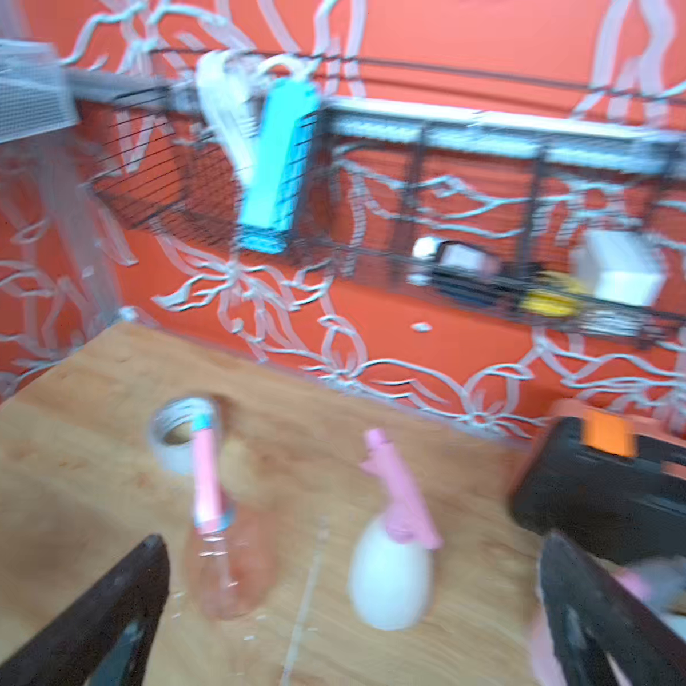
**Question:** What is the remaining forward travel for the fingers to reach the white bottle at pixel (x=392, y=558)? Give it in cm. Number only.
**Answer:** 15.6

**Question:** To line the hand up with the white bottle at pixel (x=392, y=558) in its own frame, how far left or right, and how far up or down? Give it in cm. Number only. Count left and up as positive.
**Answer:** (-3.0, -22.4)

